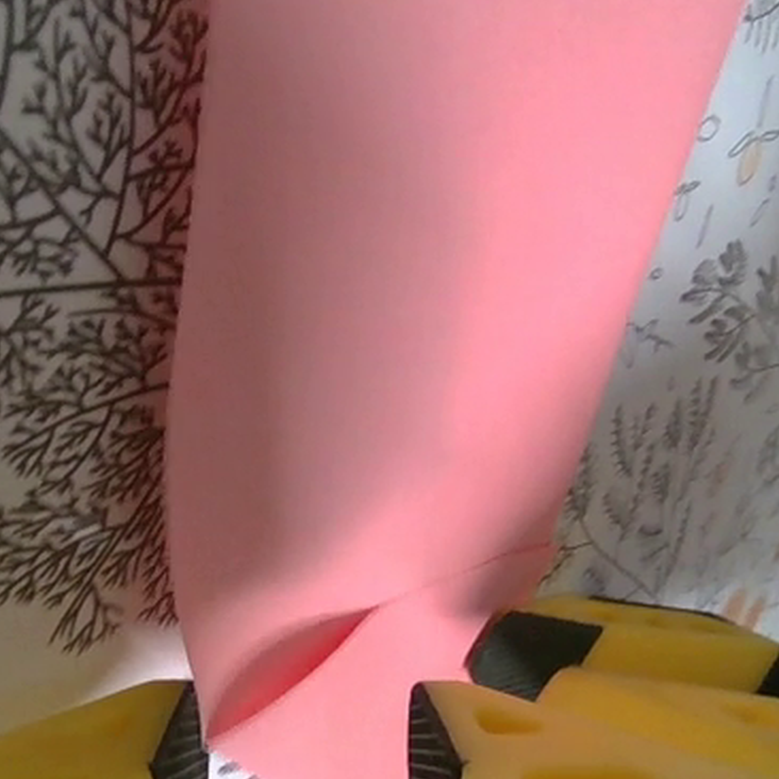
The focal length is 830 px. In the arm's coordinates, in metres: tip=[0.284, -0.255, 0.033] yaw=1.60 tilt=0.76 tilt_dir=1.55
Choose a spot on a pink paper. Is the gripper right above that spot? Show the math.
Pink paper: pixel (458, 92)
Spot straight below the gripper: (220, 647)
Gap right in the image ~ 0.038 m
Gap up in the image ~ 0.062 m
Image right, in the arm's axes = (cos(yaw), sin(yaw)) = (cos(1.60), sin(1.60)) = (-0.029, 1.000)
Image up, in the arm's axes = (-sin(yaw), cos(yaw)) = (-1.000, -0.029)
Move = gap right * image right + gap up * image up = 0.038 * (-0.029, 1.000) + 0.062 * (-1.000, -0.029) = (-0.063, 0.036) m
Target = tip + move = (0.284, -0.255) + (-0.063, 0.036) = (0.221, -0.219) m
Length of the move = sqrt((-0.063)**2 + 0.036**2) = 0.073 m
Lined up (within 0.02 m)? 0.073 >= 0.02, so no
